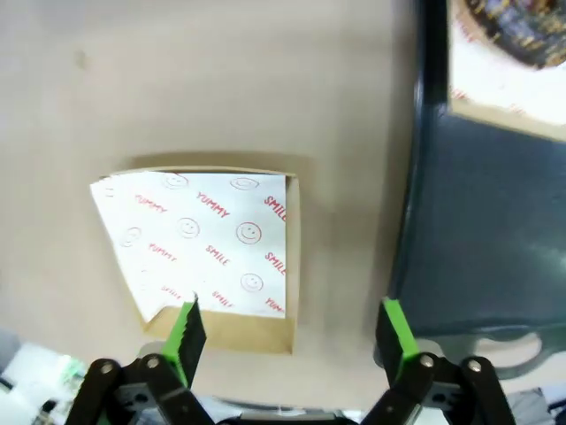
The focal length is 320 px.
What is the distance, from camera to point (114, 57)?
176 mm

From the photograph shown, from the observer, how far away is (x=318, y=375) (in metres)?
0.282

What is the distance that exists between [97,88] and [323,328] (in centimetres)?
25.3

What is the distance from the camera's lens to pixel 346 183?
7.88 inches

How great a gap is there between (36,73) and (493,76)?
1.067 feet

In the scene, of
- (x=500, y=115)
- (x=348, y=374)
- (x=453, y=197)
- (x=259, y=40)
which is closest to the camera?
(x=500, y=115)

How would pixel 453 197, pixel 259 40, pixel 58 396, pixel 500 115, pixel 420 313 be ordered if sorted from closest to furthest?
1. pixel 500 115
2. pixel 259 40
3. pixel 453 197
4. pixel 420 313
5. pixel 58 396

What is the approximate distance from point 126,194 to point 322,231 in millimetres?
133

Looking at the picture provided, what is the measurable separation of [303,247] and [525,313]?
0.217 meters

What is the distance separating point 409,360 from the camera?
0.094 meters

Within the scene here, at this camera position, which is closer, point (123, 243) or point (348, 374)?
point (123, 243)

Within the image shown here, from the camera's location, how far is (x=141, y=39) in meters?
0.170

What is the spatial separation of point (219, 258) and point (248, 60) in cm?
13.8

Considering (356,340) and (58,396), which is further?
(58,396)

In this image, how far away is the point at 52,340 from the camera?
330 mm

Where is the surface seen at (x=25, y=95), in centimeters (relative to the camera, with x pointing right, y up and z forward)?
(-22.2, 10.5, 19.1)

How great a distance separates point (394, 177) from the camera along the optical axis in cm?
19.5

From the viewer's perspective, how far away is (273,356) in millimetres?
275

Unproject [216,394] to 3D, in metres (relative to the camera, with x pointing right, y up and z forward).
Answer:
(-0.079, -0.195, 0.317)

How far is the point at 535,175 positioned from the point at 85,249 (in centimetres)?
36.5

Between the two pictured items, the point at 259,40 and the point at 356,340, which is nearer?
the point at 259,40

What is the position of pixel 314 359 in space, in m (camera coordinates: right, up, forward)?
(0.024, -0.127, 0.272)

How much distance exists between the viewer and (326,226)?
214mm
